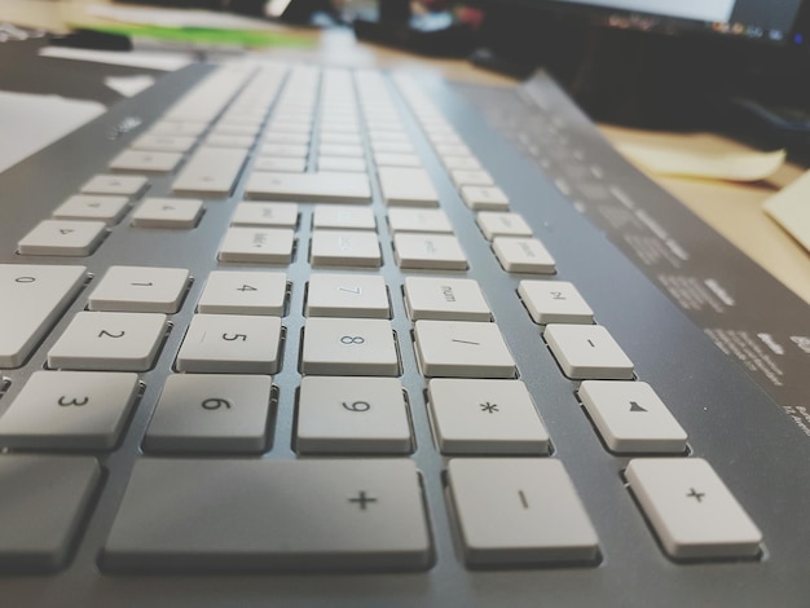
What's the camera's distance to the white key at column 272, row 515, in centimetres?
10.7cm
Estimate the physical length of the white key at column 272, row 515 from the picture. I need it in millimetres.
36mm
